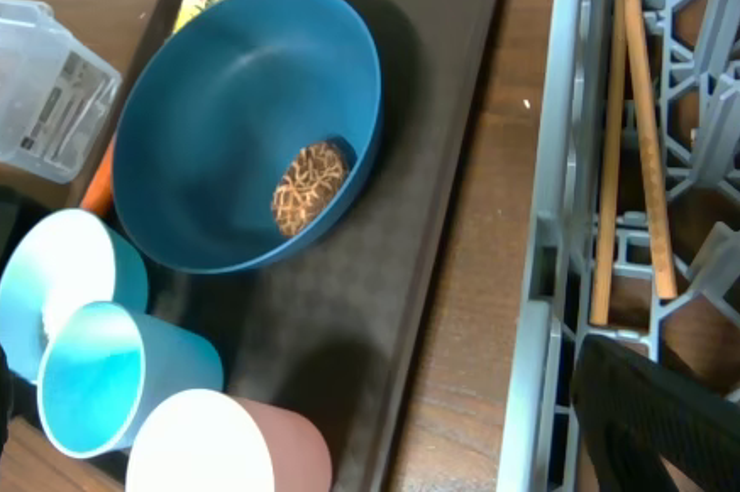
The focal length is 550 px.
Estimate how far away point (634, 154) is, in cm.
26.4
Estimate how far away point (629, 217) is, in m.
0.247
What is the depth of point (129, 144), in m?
0.398
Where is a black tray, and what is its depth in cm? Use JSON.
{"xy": [309, 322], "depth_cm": 32.8}
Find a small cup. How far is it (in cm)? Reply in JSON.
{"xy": [219, 443], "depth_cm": 23.5}
